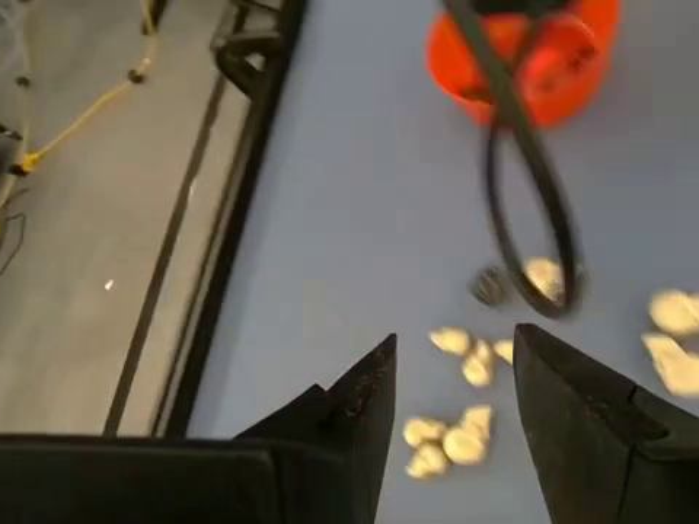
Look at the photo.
1. What's the 3D distance the point at (29, 89) to the cream trinkets near (462, 435) (metres)? Tell me briefly.
approx 3.509 m
2. Tell me: the cream trinkets near (462, 435) or the point at (143, 242), which is nearer the camera? Tell me briefly.
The cream trinkets near (462, 435) is closer.
3. Next, the distance between the point at (77, 166) and the point at (130, 469). Give it in metres. Tell me briefly.
About 2.709 m, straight-line.
4. I want the one farther from the camera, the point at (420, 440) or the point at (130, 469). Tell me briefly.
I think the point at (420, 440).
5. Please identify which of the point at (77, 166) and the point at (29, 89) is nearest the camera. Tell me briefly.
It's the point at (77, 166).
